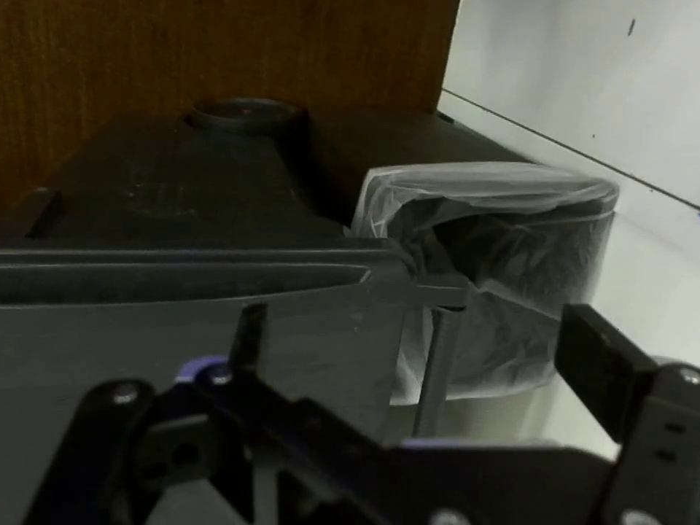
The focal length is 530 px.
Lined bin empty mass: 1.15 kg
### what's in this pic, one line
A wrist-camera view of dark plastic containers against a brown wood-look panel, one of them a small bin with a clear plastic liner.

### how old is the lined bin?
Can't tell from the photo.

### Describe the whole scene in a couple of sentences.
Black gripper parts cross the bottom of the frame in front of a large dark grey plastic container. Beside it is a smaller dark bin with a clear bag folded over its rim. A brown wood-look panel is behind them and a white surface runs along the right.

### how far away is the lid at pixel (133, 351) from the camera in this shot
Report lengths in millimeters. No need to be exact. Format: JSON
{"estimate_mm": 480}

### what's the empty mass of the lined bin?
The lined bin's empty mass is 1.15 kg.

